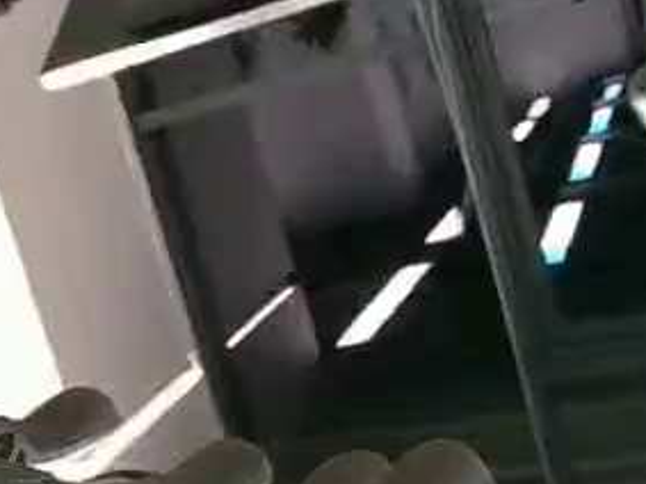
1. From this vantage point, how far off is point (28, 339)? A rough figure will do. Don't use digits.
three hundred twelve centimetres
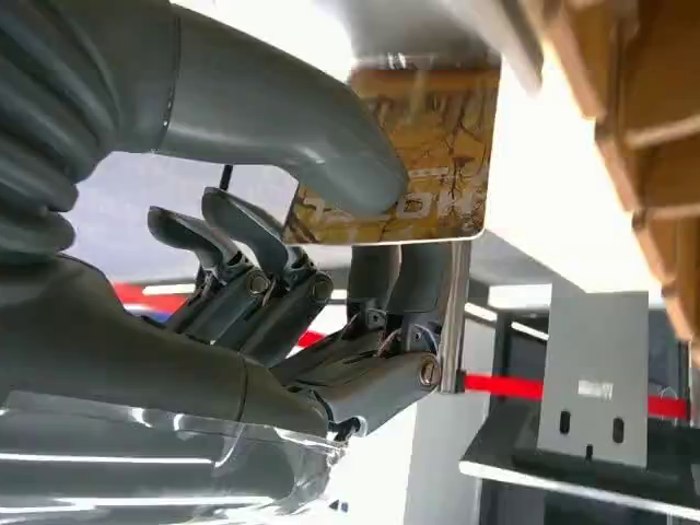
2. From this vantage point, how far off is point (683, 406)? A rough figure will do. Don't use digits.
one hundred fifteen centimetres
